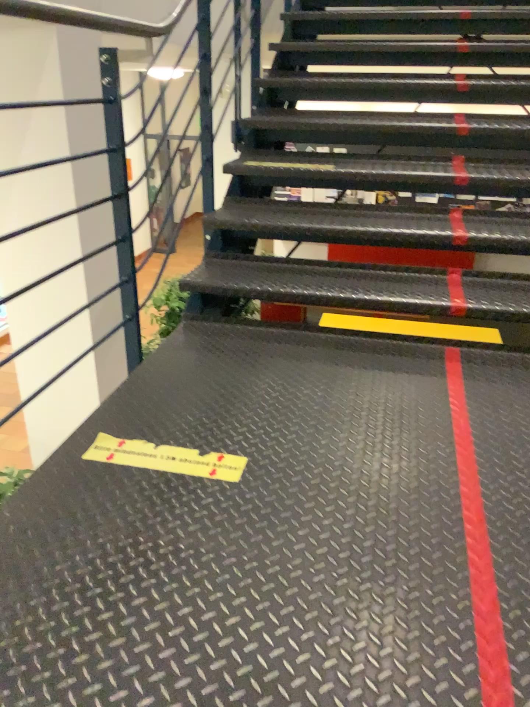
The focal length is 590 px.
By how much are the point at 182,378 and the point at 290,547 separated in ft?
2.63

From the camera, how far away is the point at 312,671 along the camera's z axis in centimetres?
93

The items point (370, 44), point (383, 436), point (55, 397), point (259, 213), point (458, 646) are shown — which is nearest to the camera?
point (458, 646)

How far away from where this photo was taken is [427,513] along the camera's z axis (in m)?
1.27

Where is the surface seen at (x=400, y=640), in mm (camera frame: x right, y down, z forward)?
(227, 491, 976)

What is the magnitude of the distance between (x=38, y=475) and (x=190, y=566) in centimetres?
50

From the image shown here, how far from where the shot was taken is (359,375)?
6.15ft

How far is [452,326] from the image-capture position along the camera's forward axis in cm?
210

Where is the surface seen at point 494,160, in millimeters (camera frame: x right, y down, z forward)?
(992, -799, 2523)

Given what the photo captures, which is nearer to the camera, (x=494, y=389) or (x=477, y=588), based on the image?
(x=477, y=588)

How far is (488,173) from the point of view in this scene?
2463 mm

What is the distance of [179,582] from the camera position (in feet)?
3.54

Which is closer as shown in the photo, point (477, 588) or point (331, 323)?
point (477, 588)

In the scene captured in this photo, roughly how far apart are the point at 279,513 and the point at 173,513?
8.9 inches

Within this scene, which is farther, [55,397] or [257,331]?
[55,397]

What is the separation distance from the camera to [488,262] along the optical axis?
2.20 m

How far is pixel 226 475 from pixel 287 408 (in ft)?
1.19

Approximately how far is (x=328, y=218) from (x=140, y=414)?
4.10ft

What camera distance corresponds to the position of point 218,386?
1.80 meters

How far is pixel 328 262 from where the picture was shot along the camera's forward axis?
2.36 meters

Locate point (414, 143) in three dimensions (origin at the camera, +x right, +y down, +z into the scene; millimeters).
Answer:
(685, -922, 2672)

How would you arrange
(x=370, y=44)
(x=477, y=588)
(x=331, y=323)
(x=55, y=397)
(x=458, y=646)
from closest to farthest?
(x=458, y=646) < (x=477, y=588) < (x=331, y=323) < (x=370, y=44) < (x=55, y=397)

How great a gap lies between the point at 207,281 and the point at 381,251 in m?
0.69
